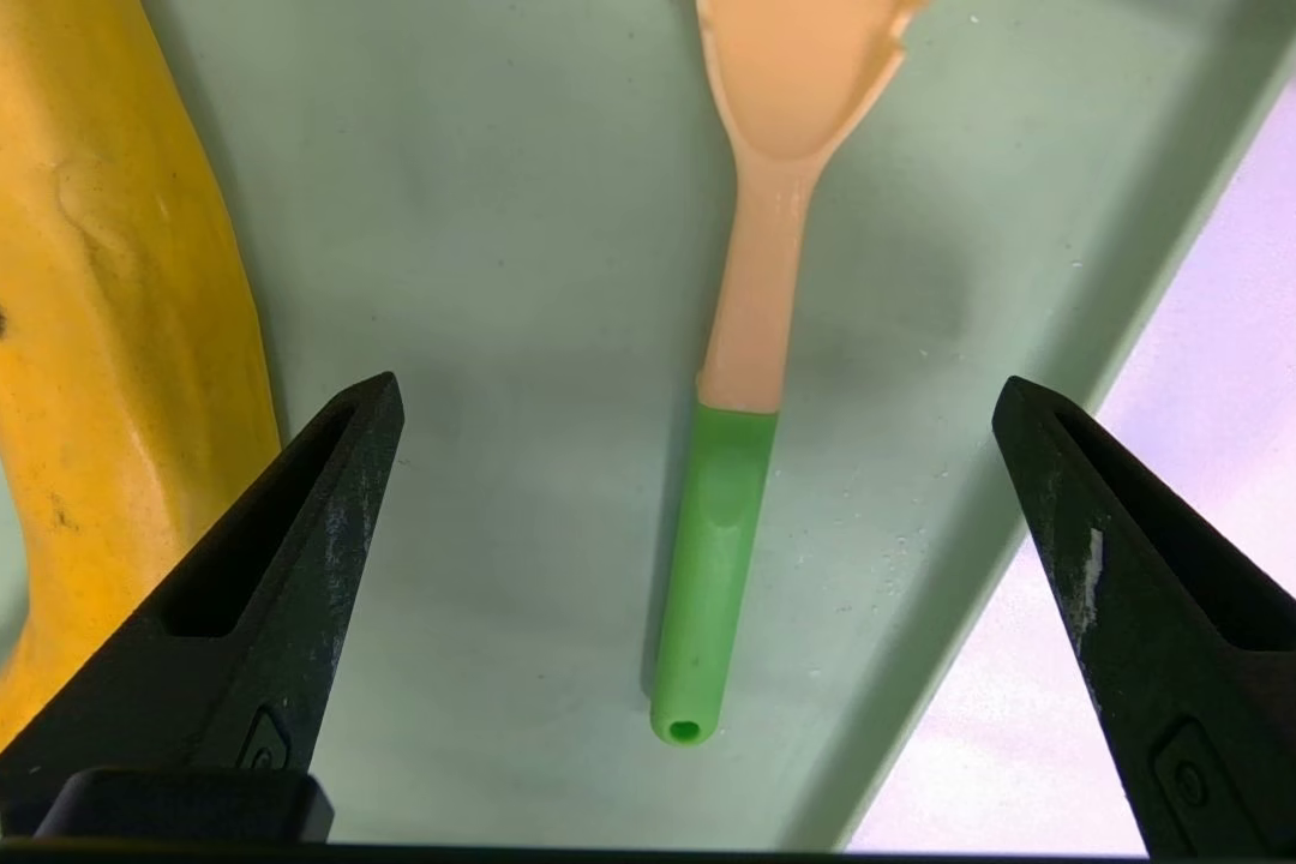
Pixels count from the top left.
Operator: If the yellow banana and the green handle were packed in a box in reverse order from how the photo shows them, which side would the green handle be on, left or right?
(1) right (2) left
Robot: (2)
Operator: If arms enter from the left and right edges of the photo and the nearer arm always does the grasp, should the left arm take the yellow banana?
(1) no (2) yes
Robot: (2)
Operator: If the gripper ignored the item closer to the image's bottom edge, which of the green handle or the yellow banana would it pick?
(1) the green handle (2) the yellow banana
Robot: (2)
